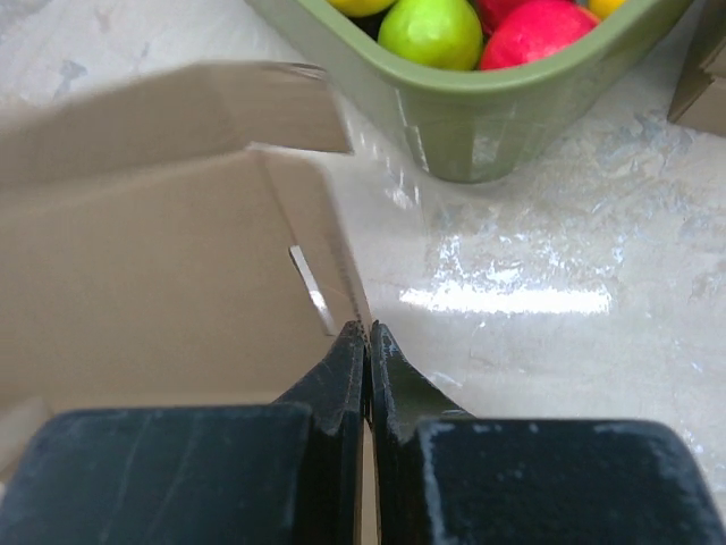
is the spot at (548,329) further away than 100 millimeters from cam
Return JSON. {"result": true}
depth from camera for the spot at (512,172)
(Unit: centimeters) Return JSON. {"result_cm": 33.9}
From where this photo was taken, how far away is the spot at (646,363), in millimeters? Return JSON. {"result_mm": 304}
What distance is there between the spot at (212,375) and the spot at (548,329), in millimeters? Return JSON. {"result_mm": 228}
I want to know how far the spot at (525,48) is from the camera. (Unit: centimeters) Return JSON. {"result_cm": 26.1}
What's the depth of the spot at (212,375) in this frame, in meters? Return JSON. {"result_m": 0.242}
